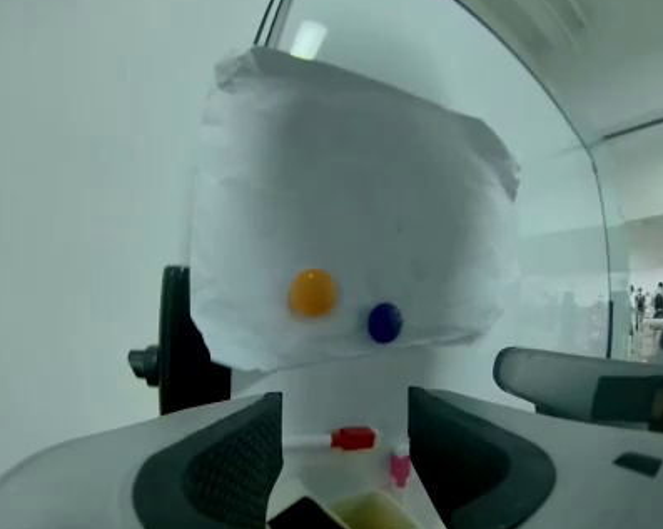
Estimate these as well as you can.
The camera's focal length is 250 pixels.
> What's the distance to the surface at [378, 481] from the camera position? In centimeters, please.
17.1 cm or so.
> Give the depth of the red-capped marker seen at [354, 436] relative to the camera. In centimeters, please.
That's 15.7 cm.
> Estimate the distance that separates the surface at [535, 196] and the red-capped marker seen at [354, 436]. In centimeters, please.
Straight line: 42.1 cm.
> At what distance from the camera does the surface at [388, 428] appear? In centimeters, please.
I'd say 17.8 cm.
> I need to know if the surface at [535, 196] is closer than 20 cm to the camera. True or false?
false
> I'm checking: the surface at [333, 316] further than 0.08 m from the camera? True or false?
true
